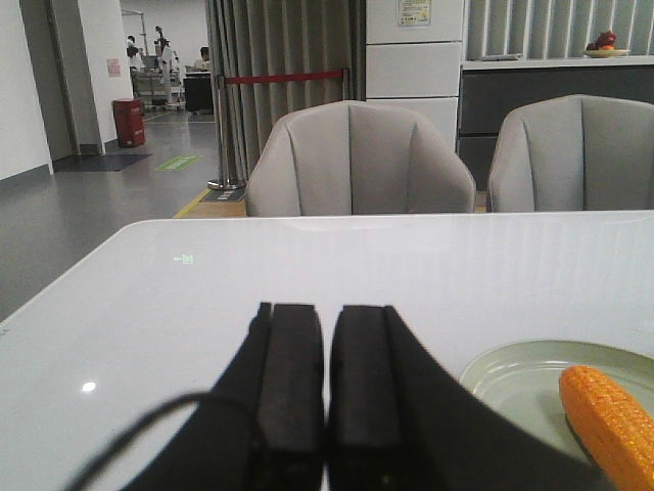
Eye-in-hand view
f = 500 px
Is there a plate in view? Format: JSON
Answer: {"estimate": true}
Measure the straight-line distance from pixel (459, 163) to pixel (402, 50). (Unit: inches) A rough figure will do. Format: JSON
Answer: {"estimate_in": 82}
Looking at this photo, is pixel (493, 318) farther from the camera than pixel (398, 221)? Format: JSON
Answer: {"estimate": false}
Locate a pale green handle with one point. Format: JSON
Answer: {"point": null}
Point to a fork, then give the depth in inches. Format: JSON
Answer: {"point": null, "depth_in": null}
